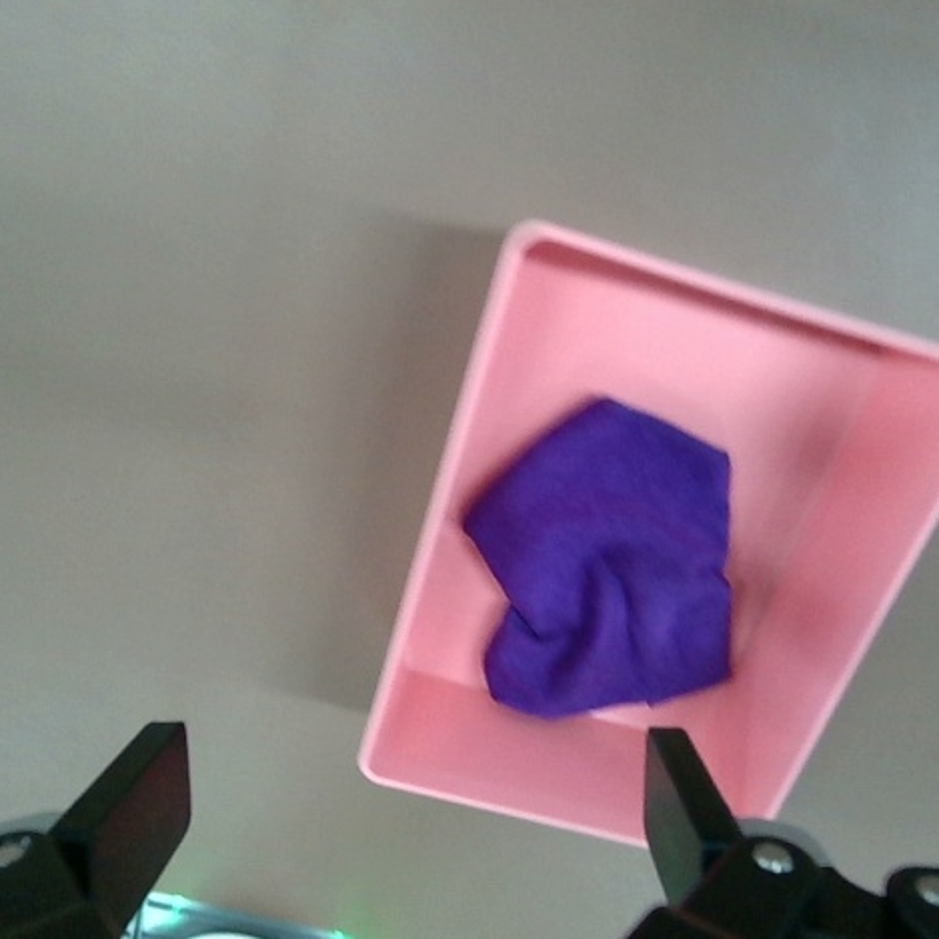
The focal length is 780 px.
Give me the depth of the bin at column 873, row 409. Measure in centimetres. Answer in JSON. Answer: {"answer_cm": 45.1}
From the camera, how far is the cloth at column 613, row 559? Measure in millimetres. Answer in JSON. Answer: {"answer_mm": 478}
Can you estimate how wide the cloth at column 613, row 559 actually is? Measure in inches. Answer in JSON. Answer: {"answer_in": 6.0}
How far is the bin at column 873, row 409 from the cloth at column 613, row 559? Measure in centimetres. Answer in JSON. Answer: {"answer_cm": 17.6}
